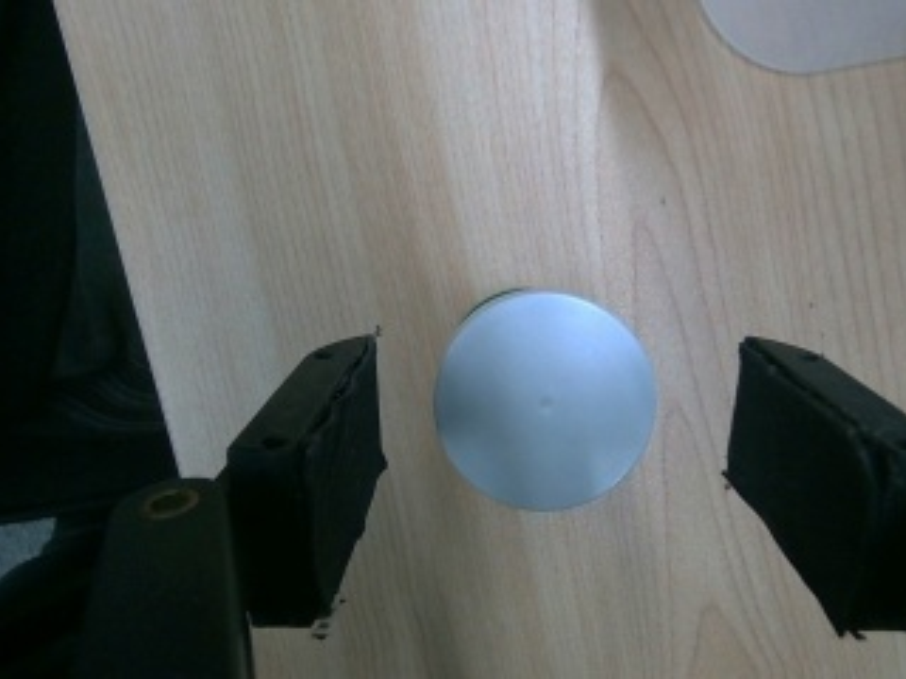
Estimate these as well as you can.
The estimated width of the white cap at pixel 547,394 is 3.9 centimetres.
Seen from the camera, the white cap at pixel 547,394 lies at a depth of 10.9 centimetres.
